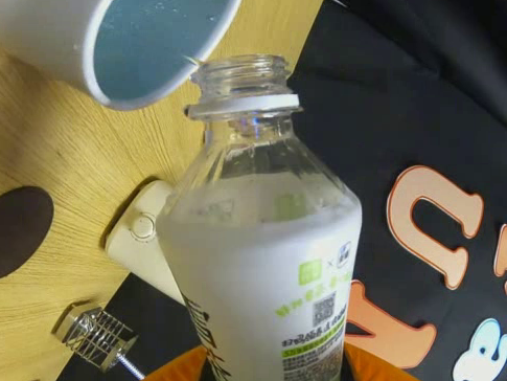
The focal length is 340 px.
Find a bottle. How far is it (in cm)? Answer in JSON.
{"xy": [260, 214], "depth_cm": 7.7}
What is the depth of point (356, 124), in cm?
75.9
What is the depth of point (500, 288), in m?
0.762
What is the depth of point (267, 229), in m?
0.074
